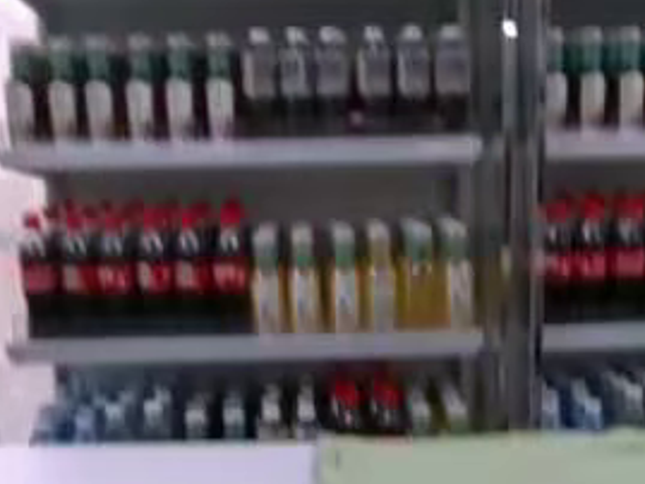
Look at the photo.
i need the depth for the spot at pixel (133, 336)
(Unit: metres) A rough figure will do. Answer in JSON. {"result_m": 1.49}
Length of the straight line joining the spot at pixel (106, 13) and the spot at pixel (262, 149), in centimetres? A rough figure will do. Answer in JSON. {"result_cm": 57}
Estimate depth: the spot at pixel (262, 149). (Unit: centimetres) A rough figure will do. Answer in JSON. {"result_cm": 148}
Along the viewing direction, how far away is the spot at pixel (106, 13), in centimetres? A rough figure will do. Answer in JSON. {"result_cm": 178}
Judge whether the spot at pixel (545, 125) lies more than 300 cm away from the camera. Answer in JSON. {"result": false}
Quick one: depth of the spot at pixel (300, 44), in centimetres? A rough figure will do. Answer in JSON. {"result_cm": 152}
